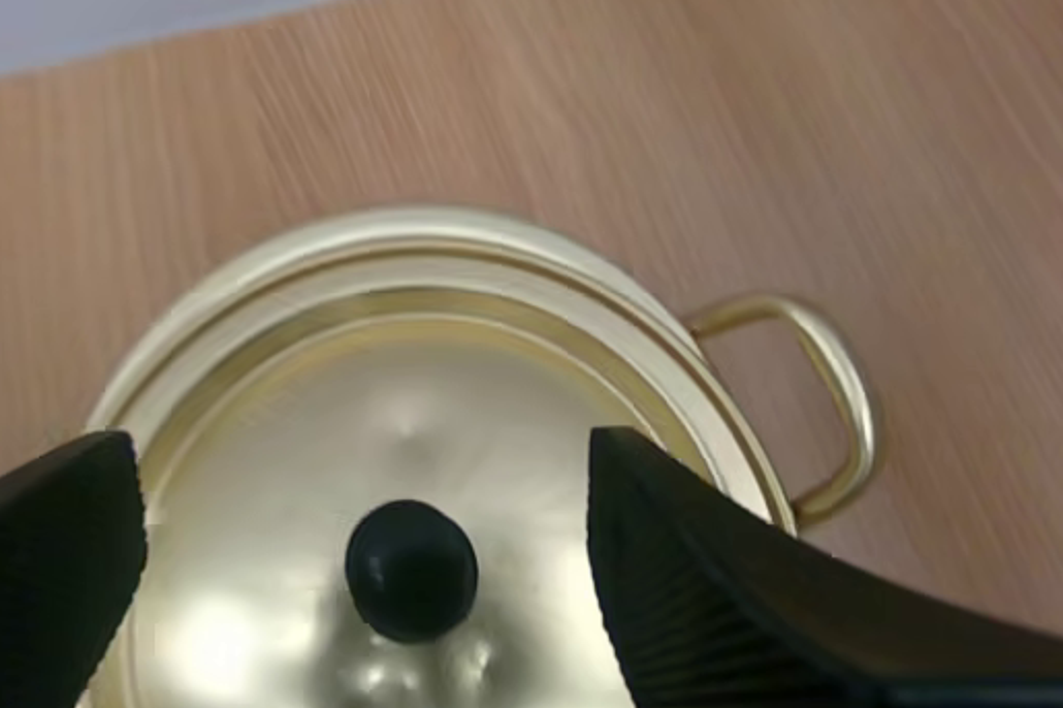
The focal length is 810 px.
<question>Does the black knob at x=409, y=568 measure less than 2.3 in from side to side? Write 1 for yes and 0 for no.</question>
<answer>1</answer>
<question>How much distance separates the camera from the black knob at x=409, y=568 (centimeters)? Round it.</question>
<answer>15 cm.</answer>
